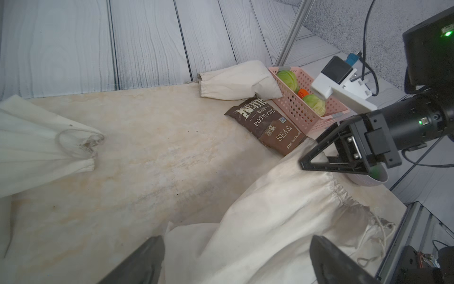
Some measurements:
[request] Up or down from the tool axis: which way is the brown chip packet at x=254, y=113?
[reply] Down.
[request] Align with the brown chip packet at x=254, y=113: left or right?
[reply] Right.
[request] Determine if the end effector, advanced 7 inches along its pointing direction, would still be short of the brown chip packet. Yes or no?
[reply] Yes.
